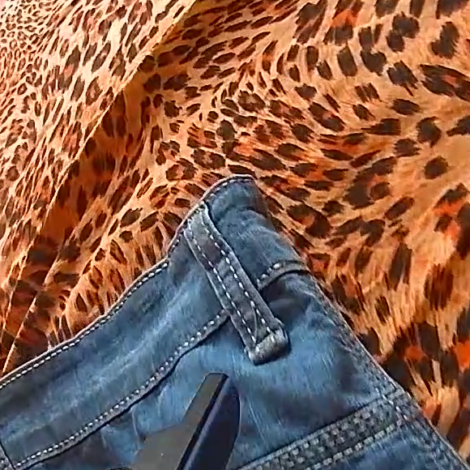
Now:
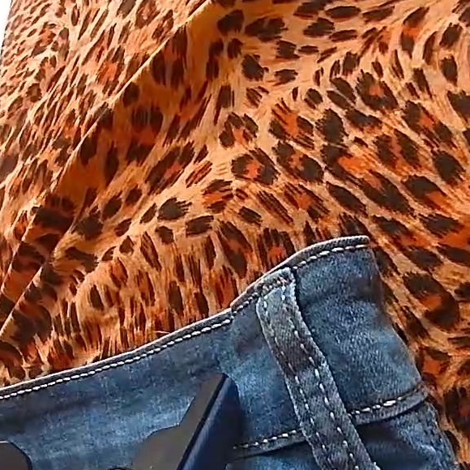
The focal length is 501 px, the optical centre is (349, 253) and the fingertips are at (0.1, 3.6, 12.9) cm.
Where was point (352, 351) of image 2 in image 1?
[249, 237]
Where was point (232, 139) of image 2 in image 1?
[164, 158]
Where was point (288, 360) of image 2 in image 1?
[208, 258]
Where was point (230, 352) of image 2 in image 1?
[169, 285]
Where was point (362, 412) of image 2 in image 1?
[261, 279]
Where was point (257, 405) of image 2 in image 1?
[191, 310]
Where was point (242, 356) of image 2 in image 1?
[178, 284]
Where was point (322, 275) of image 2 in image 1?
[224, 197]
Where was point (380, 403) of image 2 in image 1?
[271, 267]
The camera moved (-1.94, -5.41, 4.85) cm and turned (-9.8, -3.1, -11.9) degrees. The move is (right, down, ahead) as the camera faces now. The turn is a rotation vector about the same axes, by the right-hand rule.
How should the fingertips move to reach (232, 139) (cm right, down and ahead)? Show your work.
In image 1: (164, 158)
Lens distortion: large, but it has little effect on this depth
With the camera's turn undone = (164, 158) rotated by (9.8, 3.1, 11.9) degrees = (218, 33)
Disparity in y = 33 - 139 = -106 px
Pixels from centre = 33 - 253 = -220 px
Depth = (focal length * move down - pixels from centre * move ahead) / disparity = (501 * (-5.41) - (-220) * 4.85) / (-106) = (-2710.41 - (-1067)) / (-106) = -1643.41 / (-106) = 15.5 cm
Right of the camera ~ -3.8 cm
Down from the camera ~ -3.7 cm
From the fingertips = (right, down, depth) - fingertips = (-3.8, -3.7, 15.5) - (0.1, 3.6, 12.9) = (-3.9, -7.3, 2.6) cm
If I closed now, would that point be between the fingertips? no
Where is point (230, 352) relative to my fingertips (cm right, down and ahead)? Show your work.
In image 1: (169, 285)
Lens distortion: small
With the camera's turn undone = (169, 285) rotated by (9.8, 3.1, 11.9) degrees = (203, 165)
Disparity in y = 165 - 352 = -187 px
Pixels from centre = 165 - 253 = -88 px
Depth = (focal length * move down - pixels from centre * move ahead) / disparity = (501 * (-5.41) - (-88) * 4.85) / (-187) = (-2710.41 - (-426.8)) / (-187) = -2283.61 / (-187) = 12.2 cm
Right of the camera = (x - centre x) * depth / focal length = (230 - 349) * 12.2 / 501 = -2.9 cm
Down from the camera = (y - centre y) * depth / focal length = (352 - 253) * 12.2 / 501 = 2.4 cm
From the fingertips = (right, down, depth) - fingertips = (-2.9, 2.4, 12.2) - (0.1, 3.6, 12.9) = (-3.0, -1.2, -0.7) cm
If I closed now, would that point be between the fingertips? maybe
